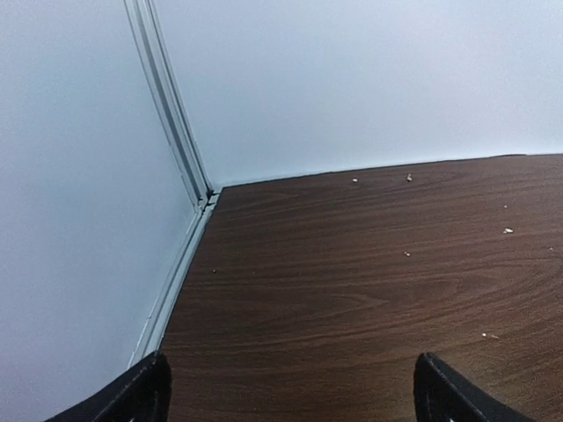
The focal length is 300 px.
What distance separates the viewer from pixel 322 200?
383 millimetres

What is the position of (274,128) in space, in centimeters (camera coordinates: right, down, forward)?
(-2.3, -13.5, 42.8)

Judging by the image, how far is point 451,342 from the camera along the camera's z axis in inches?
7.49

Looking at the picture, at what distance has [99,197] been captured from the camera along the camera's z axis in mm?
251

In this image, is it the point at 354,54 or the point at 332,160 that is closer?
the point at 354,54

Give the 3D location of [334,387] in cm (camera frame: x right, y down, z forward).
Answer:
(3.2, 11.9, 18.6)

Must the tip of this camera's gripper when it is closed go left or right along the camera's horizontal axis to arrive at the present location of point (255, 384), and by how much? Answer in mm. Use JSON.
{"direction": "left", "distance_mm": 26}

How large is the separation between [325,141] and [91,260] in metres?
0.348

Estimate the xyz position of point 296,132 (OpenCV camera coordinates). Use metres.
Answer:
(0.011, -0.130, 0.428)

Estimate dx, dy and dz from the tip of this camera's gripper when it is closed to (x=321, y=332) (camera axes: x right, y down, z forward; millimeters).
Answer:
(25, 38, 133)

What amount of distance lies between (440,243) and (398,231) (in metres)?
0.048

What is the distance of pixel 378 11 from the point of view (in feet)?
1.037

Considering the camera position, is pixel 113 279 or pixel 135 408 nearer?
pixel 135 408

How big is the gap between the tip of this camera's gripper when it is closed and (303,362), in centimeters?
12.7

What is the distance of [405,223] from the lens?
31.4 cm

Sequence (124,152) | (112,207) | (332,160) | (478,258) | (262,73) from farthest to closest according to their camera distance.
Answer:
(332,160) > (262,73) > (124,152) > (112,207) > (478,258)

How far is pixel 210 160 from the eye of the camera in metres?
0.467

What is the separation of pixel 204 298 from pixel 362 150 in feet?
1.026

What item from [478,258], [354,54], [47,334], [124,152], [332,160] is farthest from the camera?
[332,160]

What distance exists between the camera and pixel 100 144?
0.841 ft

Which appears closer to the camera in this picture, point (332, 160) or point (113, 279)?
point (113, 279)

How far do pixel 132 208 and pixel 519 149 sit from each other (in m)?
0.598

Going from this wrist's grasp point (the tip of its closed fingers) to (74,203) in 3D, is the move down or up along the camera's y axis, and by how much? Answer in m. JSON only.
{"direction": "up", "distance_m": 0.067}

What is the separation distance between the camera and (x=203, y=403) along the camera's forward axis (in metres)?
0.189

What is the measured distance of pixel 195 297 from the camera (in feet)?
0.925

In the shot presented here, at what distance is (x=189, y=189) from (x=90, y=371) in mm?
310

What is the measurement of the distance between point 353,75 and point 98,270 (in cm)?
38.9
